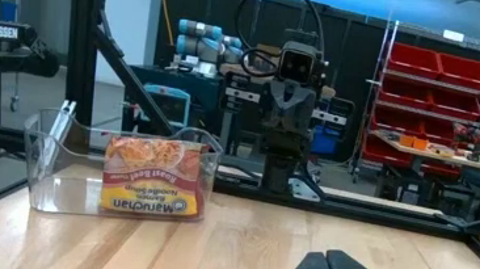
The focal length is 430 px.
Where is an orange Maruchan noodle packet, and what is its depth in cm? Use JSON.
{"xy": [152, 165], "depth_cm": 54.7}
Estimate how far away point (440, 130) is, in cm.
402.5
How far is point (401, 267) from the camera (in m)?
0.61
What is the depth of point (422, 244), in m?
0.71
